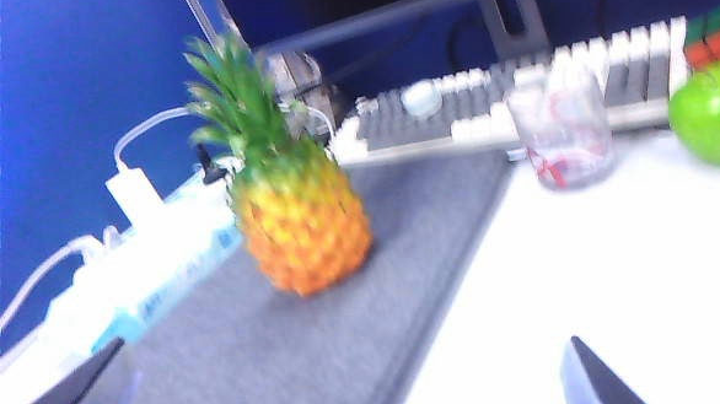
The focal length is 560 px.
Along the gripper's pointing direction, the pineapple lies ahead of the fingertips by 0.281 meters.
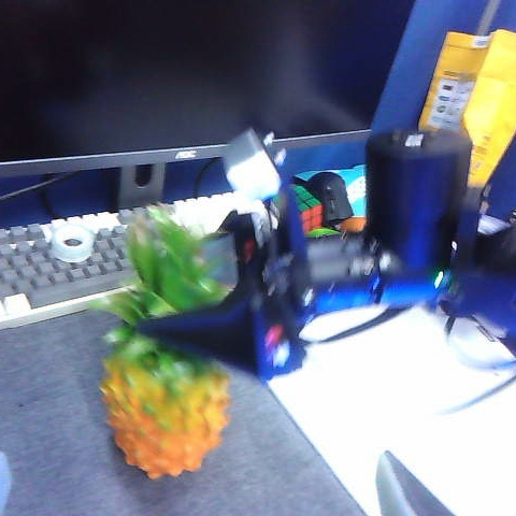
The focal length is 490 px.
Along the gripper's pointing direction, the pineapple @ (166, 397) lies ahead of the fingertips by 0.188 meters.
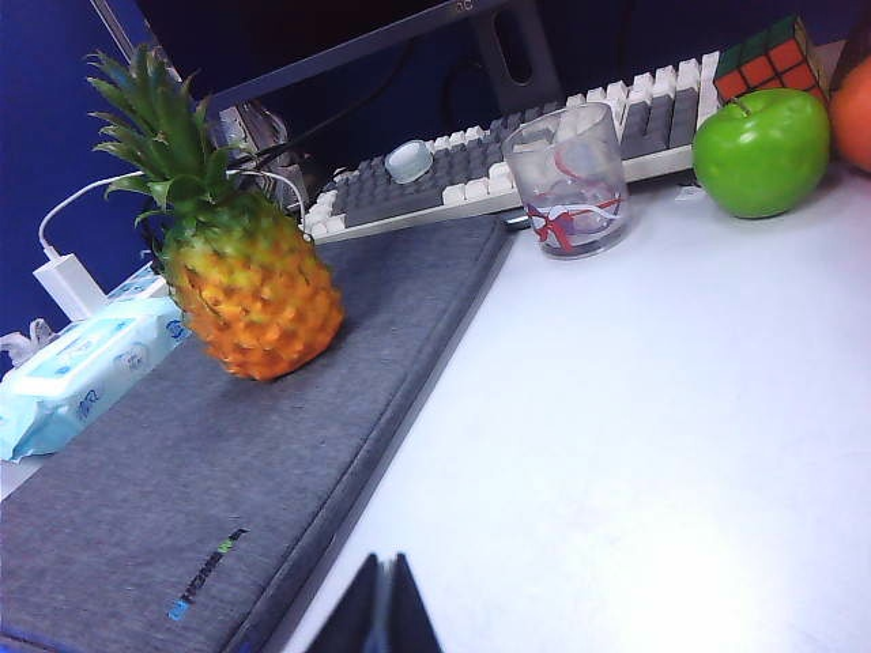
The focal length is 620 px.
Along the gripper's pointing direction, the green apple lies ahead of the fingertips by 0.322 meters.
